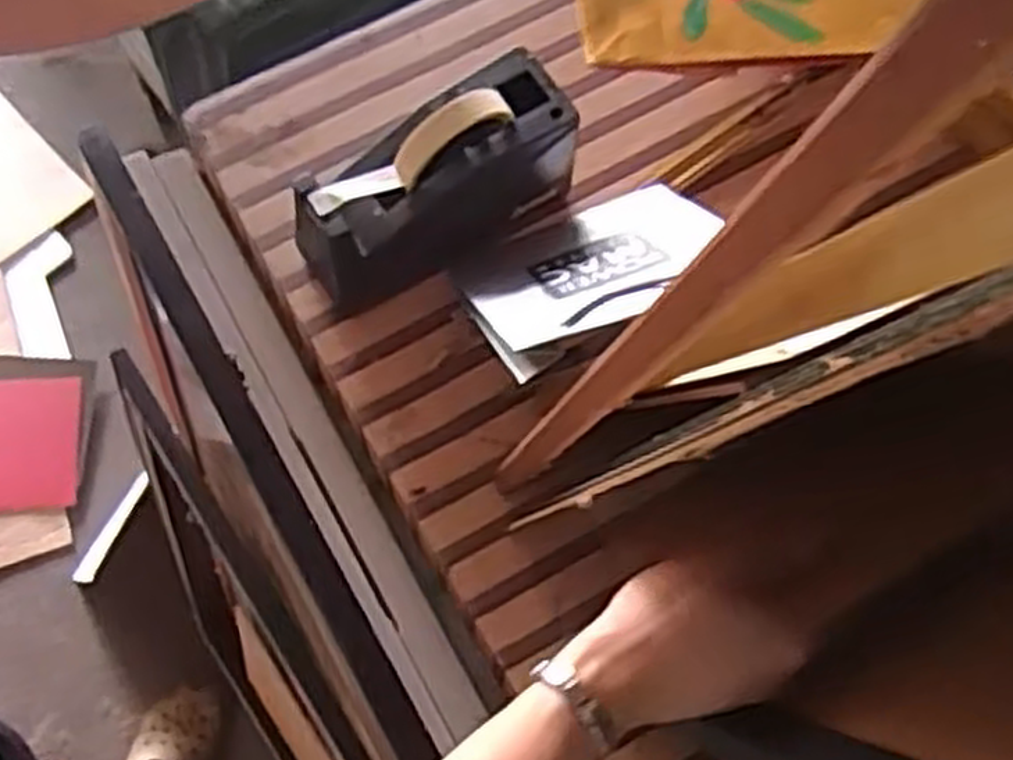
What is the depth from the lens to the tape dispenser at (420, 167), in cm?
76.0
